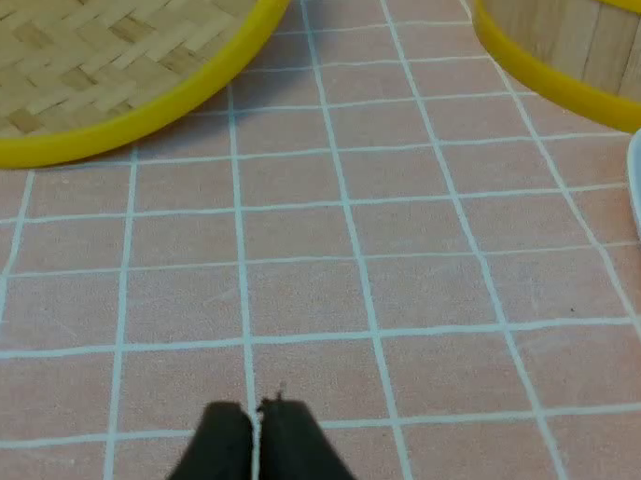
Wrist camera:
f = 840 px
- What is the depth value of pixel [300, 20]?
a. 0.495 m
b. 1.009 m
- a.
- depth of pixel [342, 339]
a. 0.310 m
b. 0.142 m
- a.
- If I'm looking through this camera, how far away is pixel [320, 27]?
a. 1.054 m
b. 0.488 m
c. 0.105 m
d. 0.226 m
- b.
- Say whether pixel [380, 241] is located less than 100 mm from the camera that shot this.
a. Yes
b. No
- b.
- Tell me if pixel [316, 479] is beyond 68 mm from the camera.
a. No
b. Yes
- b.
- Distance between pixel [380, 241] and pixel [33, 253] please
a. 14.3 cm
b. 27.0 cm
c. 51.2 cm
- a.
